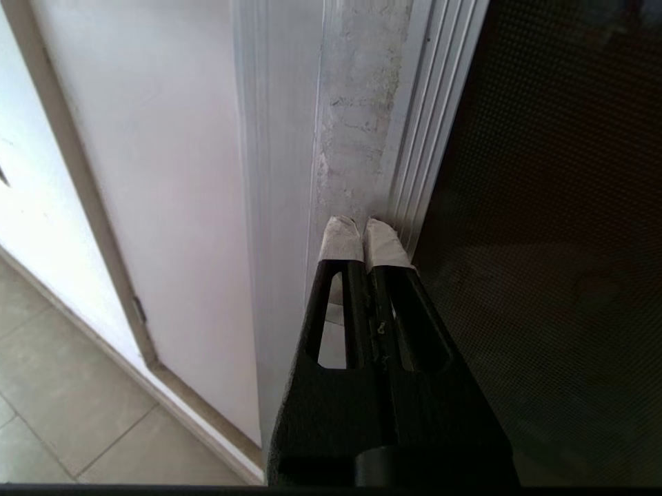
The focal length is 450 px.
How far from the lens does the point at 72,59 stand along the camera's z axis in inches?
24.41

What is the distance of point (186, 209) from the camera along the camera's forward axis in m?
0.66

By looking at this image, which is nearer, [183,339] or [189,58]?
[189,58]

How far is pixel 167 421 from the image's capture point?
4.443 ft

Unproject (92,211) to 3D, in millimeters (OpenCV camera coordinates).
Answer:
(-473, -72, 880)

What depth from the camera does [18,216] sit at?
1.22 meters

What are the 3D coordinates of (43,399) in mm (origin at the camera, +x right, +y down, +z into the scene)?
(-898, 472, 1377)

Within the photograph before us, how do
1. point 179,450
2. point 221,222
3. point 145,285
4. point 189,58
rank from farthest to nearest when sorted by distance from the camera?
point 179,450, point 145,285, point 221,222, point 189,58

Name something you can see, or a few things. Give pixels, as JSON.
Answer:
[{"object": "dark glass", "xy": [605, 241]}]

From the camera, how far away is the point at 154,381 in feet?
4.29

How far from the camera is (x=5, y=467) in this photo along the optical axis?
123.4cm

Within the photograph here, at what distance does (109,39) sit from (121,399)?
119.1 cm

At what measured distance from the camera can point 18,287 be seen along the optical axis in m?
1.66

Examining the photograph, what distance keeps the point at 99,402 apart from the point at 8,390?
297 mm

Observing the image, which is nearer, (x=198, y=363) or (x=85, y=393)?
(x=198, y=363)

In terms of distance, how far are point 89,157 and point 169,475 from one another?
3.031ft

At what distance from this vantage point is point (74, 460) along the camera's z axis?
126.0cm

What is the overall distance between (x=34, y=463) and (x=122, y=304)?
0.60 m
